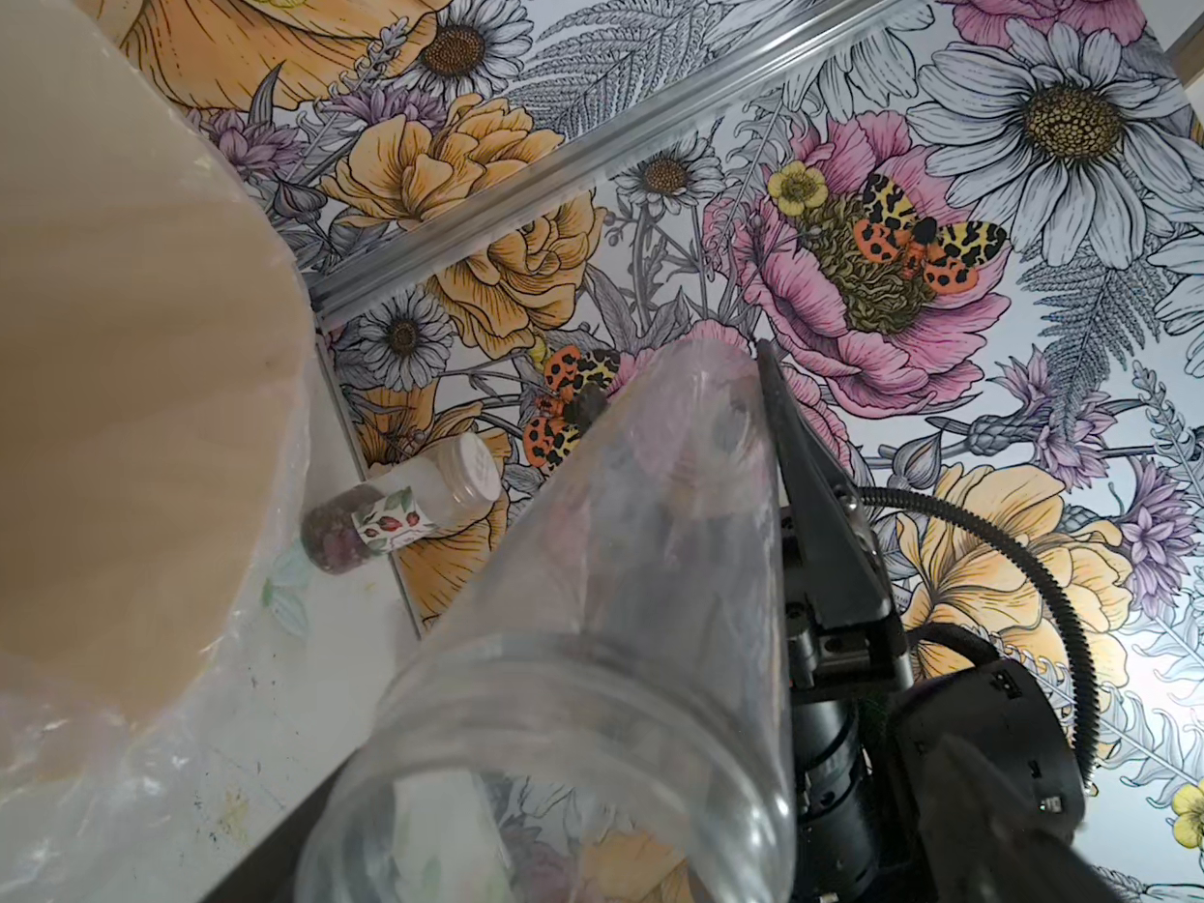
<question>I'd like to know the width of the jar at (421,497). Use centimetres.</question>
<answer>6.8 cm</answer>
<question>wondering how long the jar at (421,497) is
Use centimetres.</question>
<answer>18.0 cm</answer>
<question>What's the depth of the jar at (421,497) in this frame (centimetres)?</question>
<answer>56.5 cm</answer>
